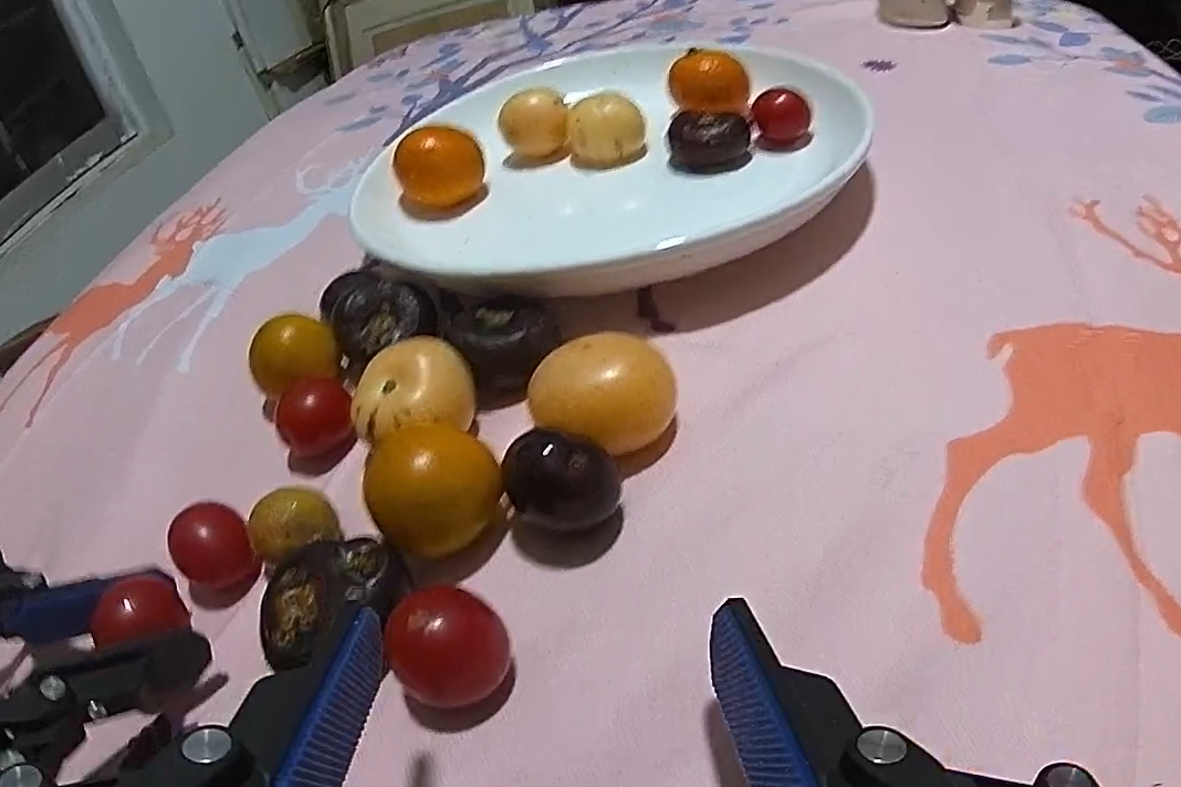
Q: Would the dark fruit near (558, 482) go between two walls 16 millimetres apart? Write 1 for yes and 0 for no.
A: 0
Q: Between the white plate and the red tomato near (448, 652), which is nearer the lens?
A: the red tomato
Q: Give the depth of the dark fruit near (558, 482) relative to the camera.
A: about 171 millimetres
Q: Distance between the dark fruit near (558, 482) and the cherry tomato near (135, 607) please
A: about 127 millimetres
